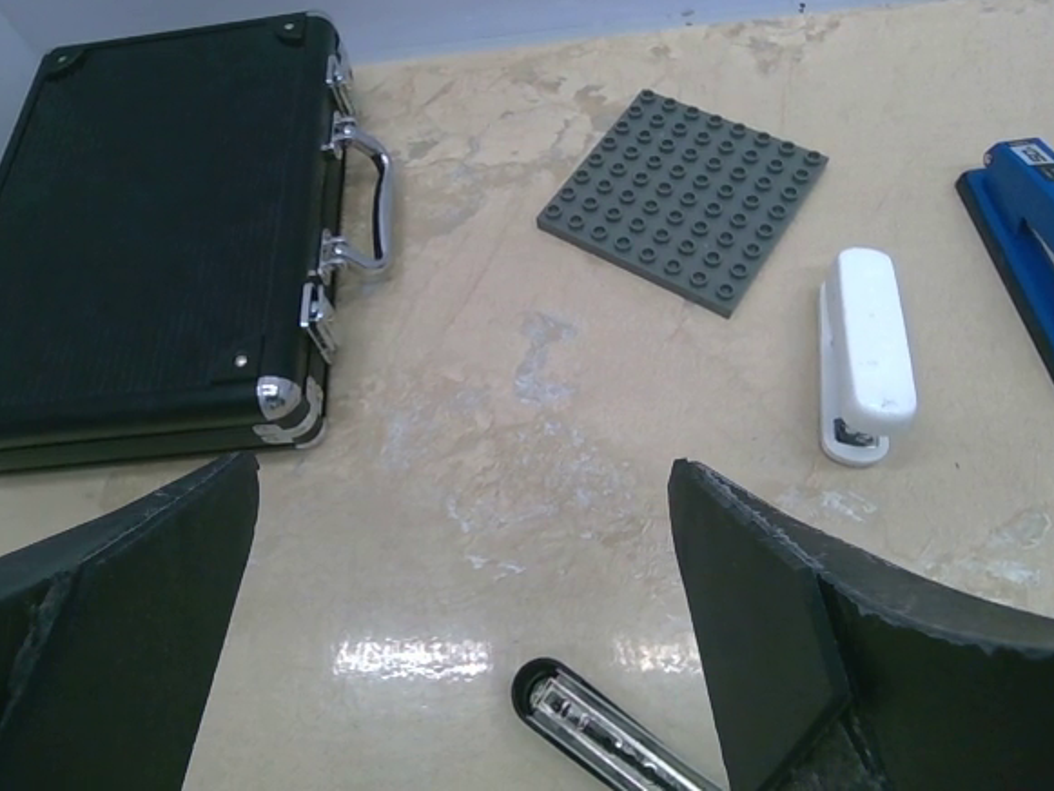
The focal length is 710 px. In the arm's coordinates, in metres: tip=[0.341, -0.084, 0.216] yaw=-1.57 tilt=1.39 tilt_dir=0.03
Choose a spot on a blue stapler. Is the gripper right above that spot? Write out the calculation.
Blue stapler: at (1016, 196)
Spot straight below the gripper: (539, 644)
Offset right in the image ≈ 0.262 m
Offset up in the image ≈ 0.210 m
Image right, in the arm's axes = (cos(yaw), sin(yaw)) = (cos(-1.57), sin(-1.57)) = (0.001, -1.000)
Image up, in the arm's axes = (-sin(yaw), cos(yaw)) = (1.000, 0.001)
Move = offset right × image right + offset up × image up = 0.262 × (0.001, -1.000) + 0.210 × (1.000, 0.001) = (0.210, -0.262) m
Goal = tip + move = (0.341, -0.084) + (0.210, -0.262) = (0.551, -0.346) m
Length of the move = √(0.210² + (-0.262)²) = 0.336 m
Lined up (within 0.02 m)? 0.336 ≥ 0.02, so no
